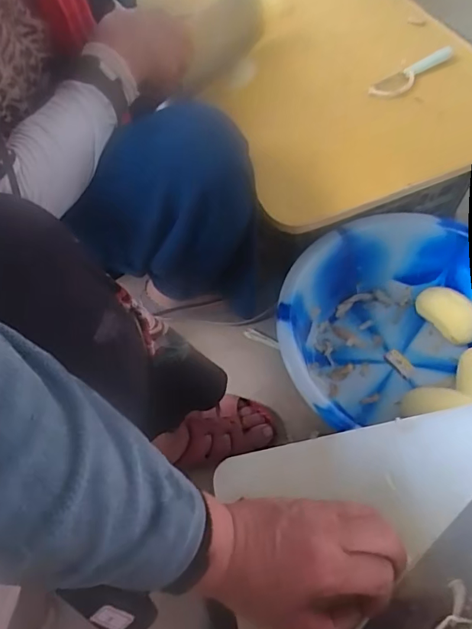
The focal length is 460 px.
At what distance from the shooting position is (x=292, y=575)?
0.284 m

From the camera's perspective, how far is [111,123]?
0.429 meters

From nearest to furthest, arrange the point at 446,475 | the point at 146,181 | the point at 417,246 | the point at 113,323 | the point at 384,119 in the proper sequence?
the point at 113,323, the point at 446,475, the point at 146,181, the point at 384,119, the point at 417,246

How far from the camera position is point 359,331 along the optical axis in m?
0.743

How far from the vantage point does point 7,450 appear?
7.43 inches

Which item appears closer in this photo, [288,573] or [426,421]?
[288,573]

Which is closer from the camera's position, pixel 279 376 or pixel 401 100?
pixel 401 100

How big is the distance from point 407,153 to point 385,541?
46.4cm

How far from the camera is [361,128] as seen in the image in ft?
1.961

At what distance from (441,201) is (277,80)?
0.353 m

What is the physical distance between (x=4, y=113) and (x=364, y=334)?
1.883ft

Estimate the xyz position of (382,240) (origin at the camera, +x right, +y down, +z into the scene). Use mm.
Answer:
(224, -113, 695)

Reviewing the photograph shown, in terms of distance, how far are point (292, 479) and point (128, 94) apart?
39.1 centimetres

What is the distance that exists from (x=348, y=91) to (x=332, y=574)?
1.920ft

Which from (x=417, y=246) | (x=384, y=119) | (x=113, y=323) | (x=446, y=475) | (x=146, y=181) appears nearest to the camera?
(x=113, y=323)

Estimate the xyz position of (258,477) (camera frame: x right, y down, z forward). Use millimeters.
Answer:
(18, 133, 373)

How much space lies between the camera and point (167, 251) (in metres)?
0.440

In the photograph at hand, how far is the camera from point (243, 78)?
25.68 inches

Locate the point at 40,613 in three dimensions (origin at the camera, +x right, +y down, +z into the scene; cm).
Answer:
(-23.4, 35.8, 54.7)

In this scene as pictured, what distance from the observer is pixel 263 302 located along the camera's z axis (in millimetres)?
740

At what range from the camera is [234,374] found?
2.301 ft

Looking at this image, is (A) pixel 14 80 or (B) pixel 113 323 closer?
(B) pixel 113 323

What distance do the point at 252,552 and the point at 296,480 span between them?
84 mm
